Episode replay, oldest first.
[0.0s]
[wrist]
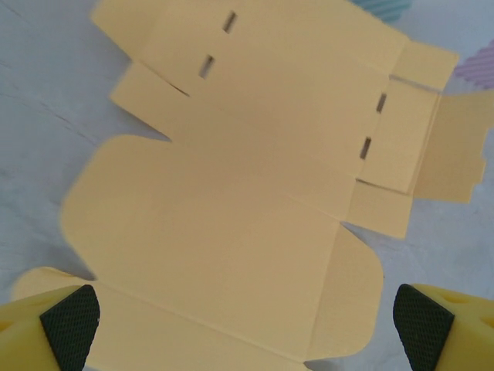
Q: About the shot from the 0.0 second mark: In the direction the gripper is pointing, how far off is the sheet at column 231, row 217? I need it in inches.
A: 4.4in
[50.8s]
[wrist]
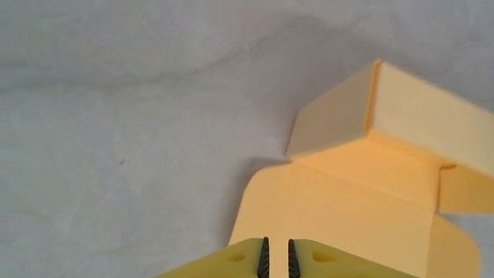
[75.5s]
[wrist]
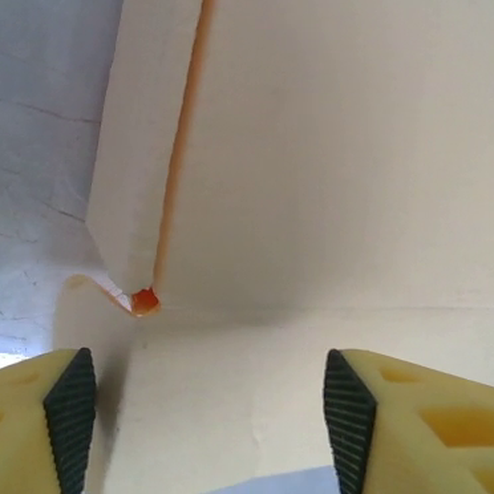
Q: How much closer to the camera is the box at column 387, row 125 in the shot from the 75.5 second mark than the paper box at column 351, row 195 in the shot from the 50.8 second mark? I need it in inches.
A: 7.0in
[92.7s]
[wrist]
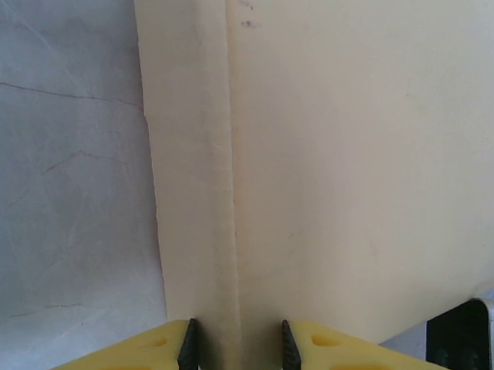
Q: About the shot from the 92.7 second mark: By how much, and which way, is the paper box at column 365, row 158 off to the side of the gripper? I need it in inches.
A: 1.3in to the right
